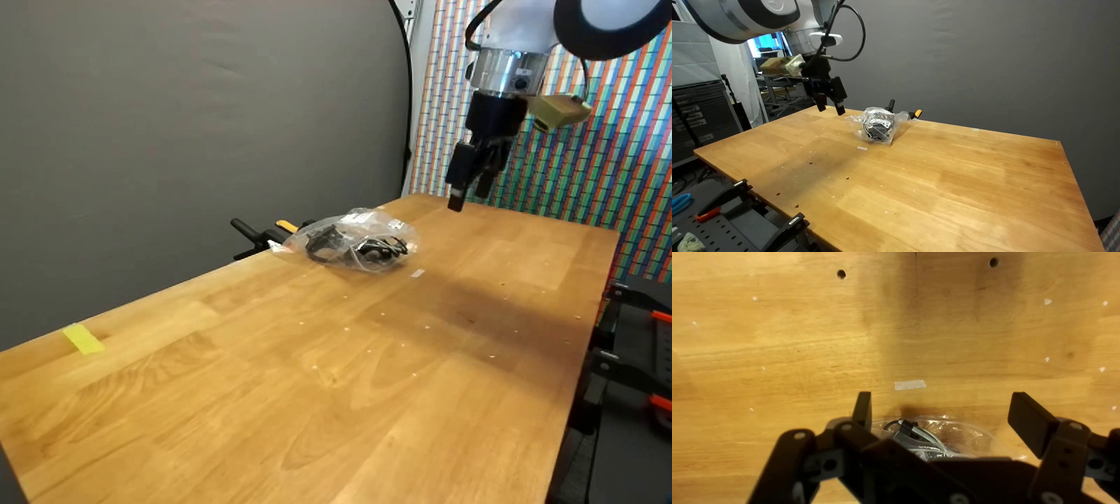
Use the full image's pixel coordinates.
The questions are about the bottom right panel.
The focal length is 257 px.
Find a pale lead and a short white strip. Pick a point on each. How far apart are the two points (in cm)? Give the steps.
Pale lead: pixel (933, 438), depth ≈ 33.3 cm
Short white strip: pixel (910, 385), depth ≈ 33.2 cm
Difference in the image plane ≈ 7.4 cm
Depth difference = 33.3 − 33.2 = 0.1 cm
Straight-line distance = √(difference in the image plane² + depth difference²) = √(7.4² + 0.1²) = 7.4 cm
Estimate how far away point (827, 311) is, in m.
0.289
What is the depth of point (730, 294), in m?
0.286
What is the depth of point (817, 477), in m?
0.112
